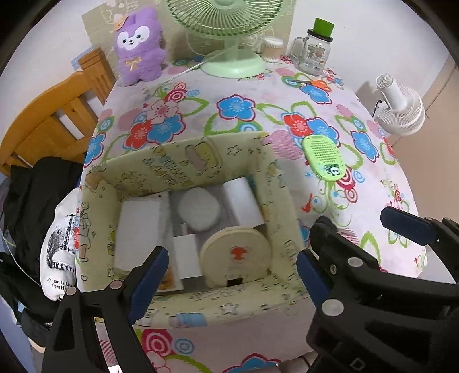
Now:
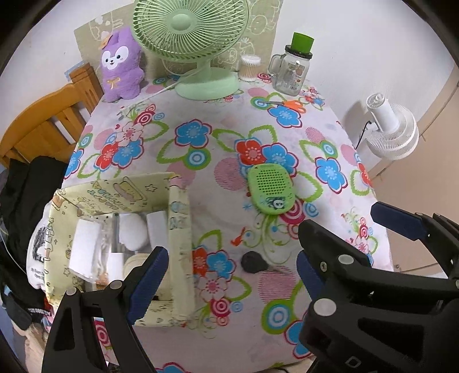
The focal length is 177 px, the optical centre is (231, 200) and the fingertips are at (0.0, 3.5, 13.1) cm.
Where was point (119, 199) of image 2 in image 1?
[185, 169]
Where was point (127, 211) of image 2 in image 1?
[186, 187]
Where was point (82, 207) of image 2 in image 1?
[124, 188]
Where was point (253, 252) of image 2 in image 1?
[323, 217]
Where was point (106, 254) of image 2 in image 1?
[168, 240]
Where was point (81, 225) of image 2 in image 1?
[128, 209]
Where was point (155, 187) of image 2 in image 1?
[239, 149]
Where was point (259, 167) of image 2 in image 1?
[311, 138]
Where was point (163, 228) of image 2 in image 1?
[248, 196]
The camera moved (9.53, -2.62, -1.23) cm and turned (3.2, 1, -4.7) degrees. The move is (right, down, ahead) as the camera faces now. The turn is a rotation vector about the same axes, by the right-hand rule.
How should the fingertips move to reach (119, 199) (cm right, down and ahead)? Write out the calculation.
Same point in image 1: (185, 169)
Lens distortion: too large to triangulate
Estimated depth ≈ 19.6 cm
Right of the camera ≈ -14.5 cm
Down from the camera ≈ -0.1 cm
Offset = (right, down, depth) − fingertips = (-14.5, -0.1, 19.6) − (0.0, 3.5, 13.1) = (-14.5, -3.6, 6.5) cm
Would the fingertips close on that exact spot? no
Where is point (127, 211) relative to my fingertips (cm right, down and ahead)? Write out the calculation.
Same point in image 1: (186, 187)
Lens distortion: too large to triangulate
Estimated depth ≈ 22.5 cm
Right of the camera ≈ -15.2 cm
Down from the camera ≈ 1.7 cm
Offset = (right, down, depth) − fingertips = (-15.2, 1.7, 22.5) − (0.0, 3.5, 13.1) = (-15.2, -1.8, 9.4) cm
Would the fingertips close on that exact spot? no
